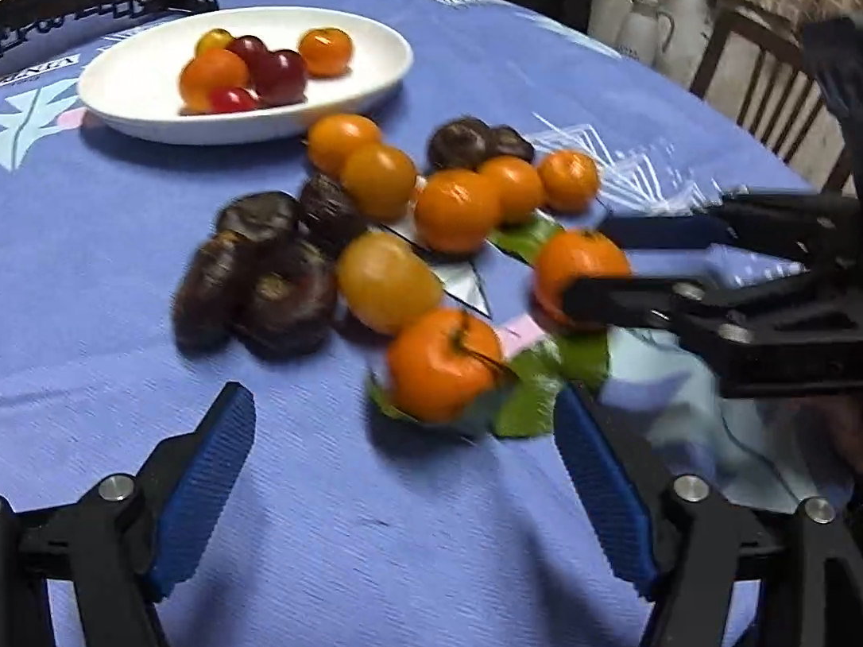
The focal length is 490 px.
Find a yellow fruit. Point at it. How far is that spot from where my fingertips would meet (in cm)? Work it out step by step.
Where the fingertips would meet: pixel (402, 393), depth ~ 13.1 cm
Yellow fruit: pixel (390, 285), depth ~ 17.4 cm
Forward = object depth - fingertip depth = 17.4 - 13.1 = 4.3 cm
Right of the fingertips ~ -0.4 cm
Down from the fingertips ~ -2.8 cm
Distance = sqrt(forward**2 + right**2 + down**2) = sqrt(4.3**2 + (-0.4)**2 + (-2.8)**2) = 5.1 cm
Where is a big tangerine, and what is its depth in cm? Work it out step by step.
Pixel: (447, 358)
Edge pixels: (393, 401), (490, 326)
Size in the image = sqrt((490 - 393)**2 + (401 - 326)**2) = 123 px
Real size ~ 4.1 cm
Distance = focal length * real size / size in the image = 490 * 4.1 / 123 = 16.3 cm
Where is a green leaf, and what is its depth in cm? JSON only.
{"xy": [527, 239], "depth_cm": 24.9}
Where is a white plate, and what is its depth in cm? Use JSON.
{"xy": [129, 81], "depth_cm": 32.8}
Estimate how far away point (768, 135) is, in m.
0.685
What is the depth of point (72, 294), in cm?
18.8
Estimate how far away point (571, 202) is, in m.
0.262
